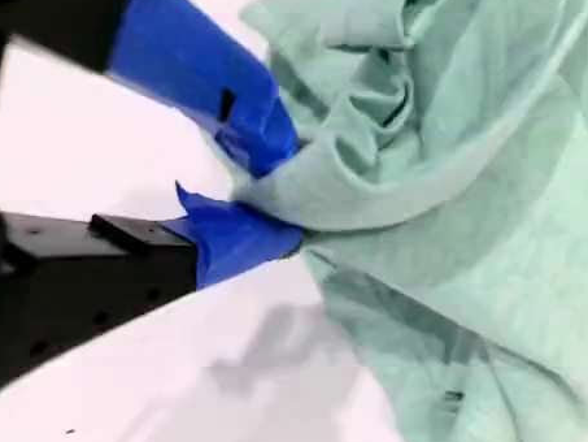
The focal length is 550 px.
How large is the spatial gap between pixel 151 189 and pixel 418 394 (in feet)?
0.525

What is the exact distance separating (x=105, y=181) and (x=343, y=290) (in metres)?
0.147

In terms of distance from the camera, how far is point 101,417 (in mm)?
237

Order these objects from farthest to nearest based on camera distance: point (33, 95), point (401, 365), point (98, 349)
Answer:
1. point (33, 95)
2. point (98, 349)
3. point (401, 365)

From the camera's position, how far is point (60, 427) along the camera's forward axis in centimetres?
24.7

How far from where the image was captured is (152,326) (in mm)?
239

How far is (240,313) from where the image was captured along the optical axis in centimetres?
21.9

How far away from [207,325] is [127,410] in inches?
1.93

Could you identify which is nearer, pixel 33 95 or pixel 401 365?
pixel 401 365

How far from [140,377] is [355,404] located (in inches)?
3.75

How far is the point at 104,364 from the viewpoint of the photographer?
0.245 meters

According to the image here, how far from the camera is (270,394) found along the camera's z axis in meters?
0.202

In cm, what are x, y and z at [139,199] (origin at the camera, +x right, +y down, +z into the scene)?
(-7.0, -1.1, 26.6)

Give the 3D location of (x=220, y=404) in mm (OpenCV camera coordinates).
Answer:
(-27, 75, 211)

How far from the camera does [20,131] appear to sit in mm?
327

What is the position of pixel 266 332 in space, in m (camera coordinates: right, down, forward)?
(-0.010, 0.046, 0.211)

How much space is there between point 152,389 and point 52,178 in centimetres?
13.7

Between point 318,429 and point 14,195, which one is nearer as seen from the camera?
point 318,429

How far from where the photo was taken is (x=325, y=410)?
19.0cm

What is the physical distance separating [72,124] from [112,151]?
39 millimetres

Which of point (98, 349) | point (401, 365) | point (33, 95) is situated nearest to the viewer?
point (401, 365)

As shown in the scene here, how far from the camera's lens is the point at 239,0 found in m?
0.274
